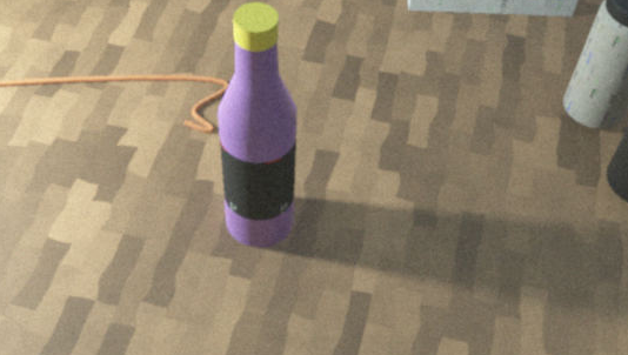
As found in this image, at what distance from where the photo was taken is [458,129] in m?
0.813

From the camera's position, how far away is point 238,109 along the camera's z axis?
60.0cm

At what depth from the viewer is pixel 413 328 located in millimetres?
673

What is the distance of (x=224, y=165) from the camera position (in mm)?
655

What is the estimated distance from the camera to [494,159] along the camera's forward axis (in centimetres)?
79.1

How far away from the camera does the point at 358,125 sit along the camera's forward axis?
2.664ft

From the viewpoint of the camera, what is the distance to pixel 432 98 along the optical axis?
2.754ft

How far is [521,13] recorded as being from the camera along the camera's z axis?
0.924 m
